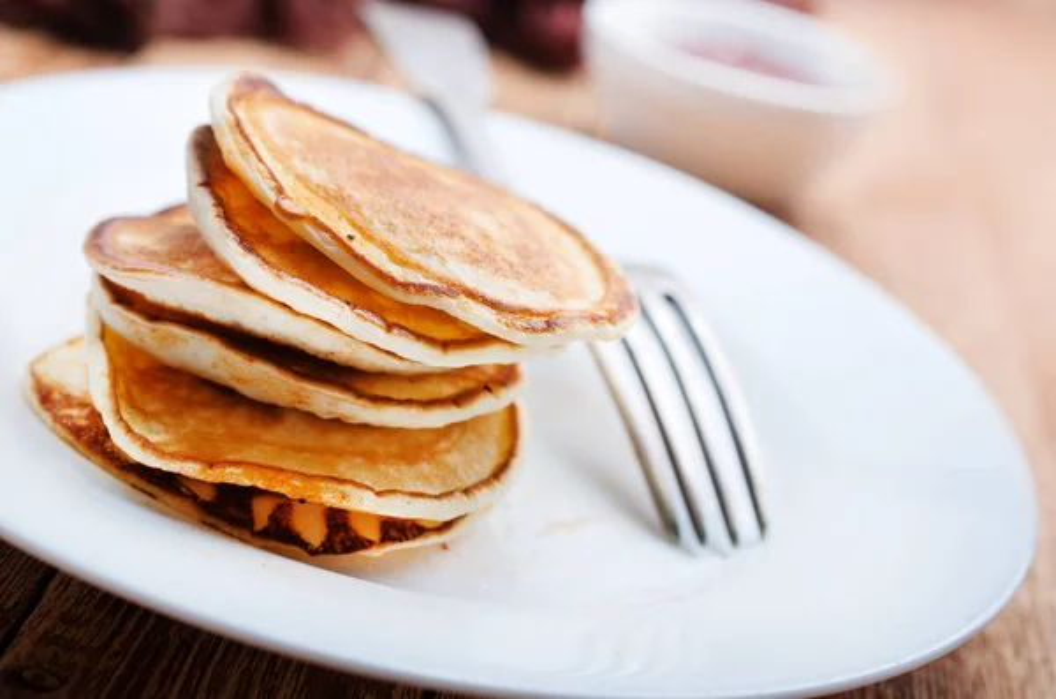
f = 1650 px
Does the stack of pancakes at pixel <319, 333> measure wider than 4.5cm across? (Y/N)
Y

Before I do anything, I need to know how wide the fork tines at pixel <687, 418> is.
2.6cm

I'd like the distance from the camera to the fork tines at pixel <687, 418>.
36.1cm

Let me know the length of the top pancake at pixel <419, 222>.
8.9cm

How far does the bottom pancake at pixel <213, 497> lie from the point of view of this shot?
29.2cm

